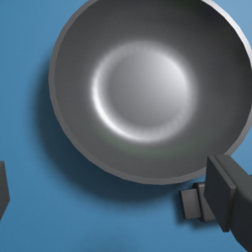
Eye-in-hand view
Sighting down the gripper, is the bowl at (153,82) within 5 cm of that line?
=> yep
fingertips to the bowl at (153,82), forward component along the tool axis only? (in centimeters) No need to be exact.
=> approximately 8 cm
